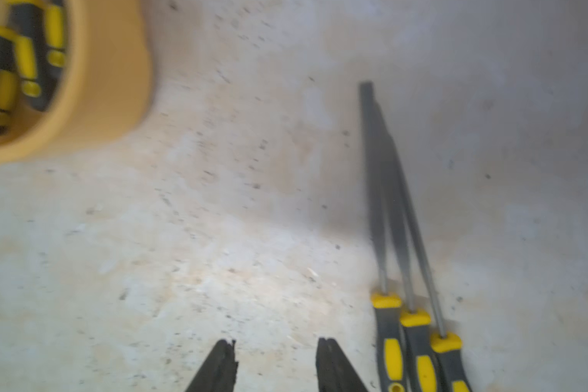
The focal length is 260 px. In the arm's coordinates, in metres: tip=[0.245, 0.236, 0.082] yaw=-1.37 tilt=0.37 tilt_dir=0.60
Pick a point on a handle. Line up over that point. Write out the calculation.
Handle: pixel (458, 391)
Going straight down, the gripper lands at: (295, 261)
Gap right in the image ≈ 0.097 m
Gap up in the image ≈ -0.065 m
Image right, in the arm's axes = (cos(yaw), sin(yaw)) = (cos(-1.37), sin(-1.37)) = (0.199, -0.980)
Image up, in the arm's axes = (-sin(yaw), cos(yaw)) = (0.980, 0.199)
Move = gap right × image right + gap up × image up = 0.097 × (0.199, -0.980) + (-0.065) × (0.980, 0.199) = (-0.044, -0.108) m
New position = tip + move = (0.245, 0.236) + (-0.044, -0.108) = (0.201, 0.128) m
Length of the move = √((-0.044)² + (-0.108)²) = 0.117 m
Lined up already (within 0.02 m)? 0.117 ≥ 0.02, so no
